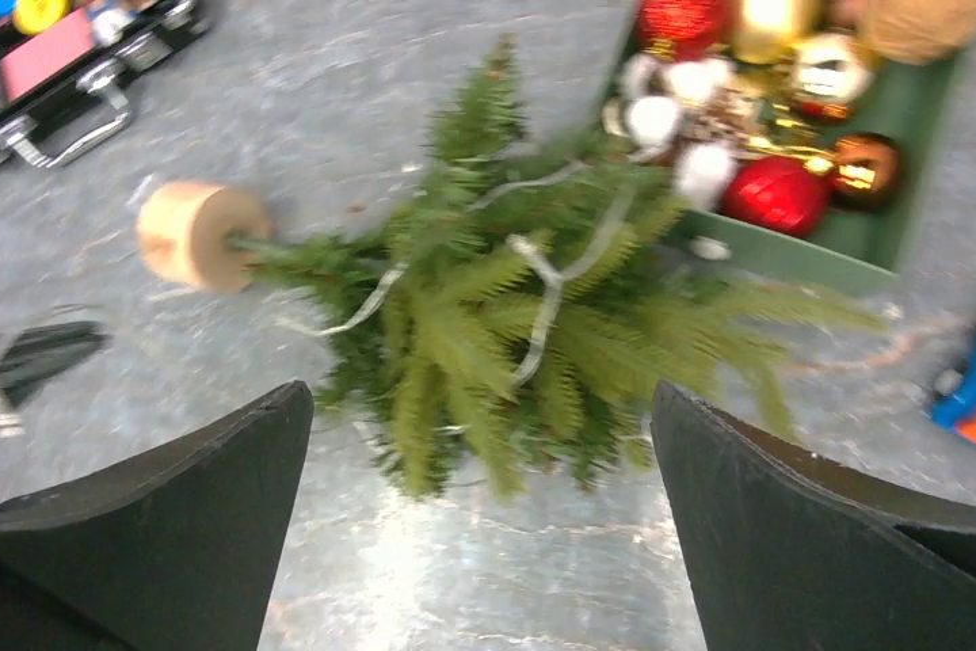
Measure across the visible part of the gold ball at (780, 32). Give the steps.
Physical size ~ 4.5 cm
Opposite edges: (732, 32), (809, 32)
Size in pixels = 809 - 732 = 77 px
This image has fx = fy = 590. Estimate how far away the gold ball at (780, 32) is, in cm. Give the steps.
Distance = focal length * physical size / size in pixels = 590 * 4.5 / 77 = 34.5 cm
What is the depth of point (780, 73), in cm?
35.9
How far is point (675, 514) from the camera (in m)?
0.132
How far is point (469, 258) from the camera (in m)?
0.272
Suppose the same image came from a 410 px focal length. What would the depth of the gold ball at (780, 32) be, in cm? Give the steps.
Distance = focal length * physical size / size in pixels = 410 * 4.5 / 77 = 24.0 cm
